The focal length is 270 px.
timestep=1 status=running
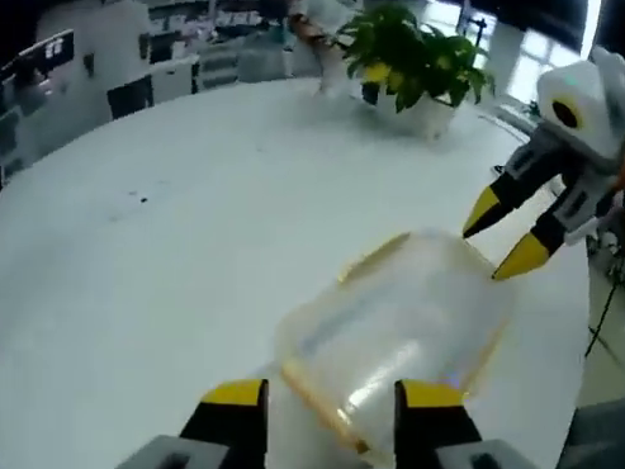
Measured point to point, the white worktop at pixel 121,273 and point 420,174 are 0.470 meters apart.
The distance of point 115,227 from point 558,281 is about 0.648 meters.
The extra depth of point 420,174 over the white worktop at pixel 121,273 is 0.202 meters.
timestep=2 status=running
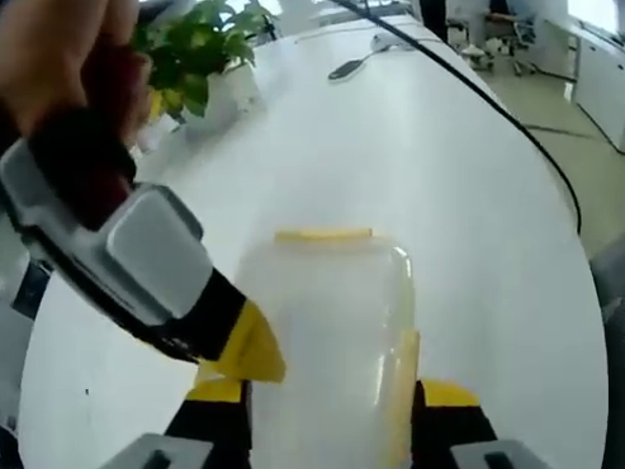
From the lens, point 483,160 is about 0.250 meters away.
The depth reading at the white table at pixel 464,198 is 0.229 meters.
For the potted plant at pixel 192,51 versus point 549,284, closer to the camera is point 549,284.
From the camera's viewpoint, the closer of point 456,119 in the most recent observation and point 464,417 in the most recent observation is point 464,417 in the most recent observation.
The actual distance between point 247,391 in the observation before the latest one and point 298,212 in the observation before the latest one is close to 0.254 meters.
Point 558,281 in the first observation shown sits 0.278 meters from the camera.
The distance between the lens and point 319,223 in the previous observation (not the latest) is 0.315 meters.
